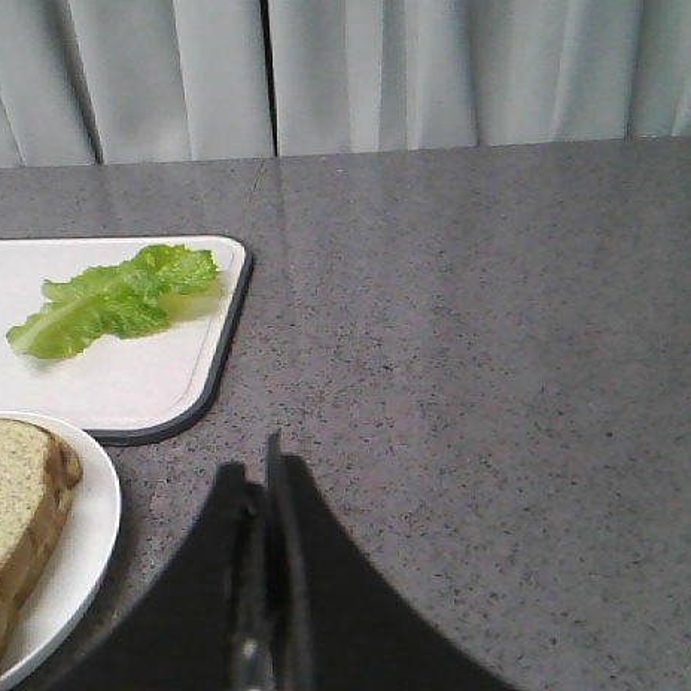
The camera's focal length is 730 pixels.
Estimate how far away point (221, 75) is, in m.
0.726
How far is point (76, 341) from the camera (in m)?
0.495
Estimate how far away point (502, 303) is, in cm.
49.9
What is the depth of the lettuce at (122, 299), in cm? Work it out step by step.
Real span ~ 14.9 cm
Edge pixels: (9, 339), (216, 267)
Apparent span = sqrt((216 - 9)**2 + (339 - 267)**2) = 219 px
Depth = focal length * real span / apparent span = 730 * 14.9 / 219 = 49.7 cm
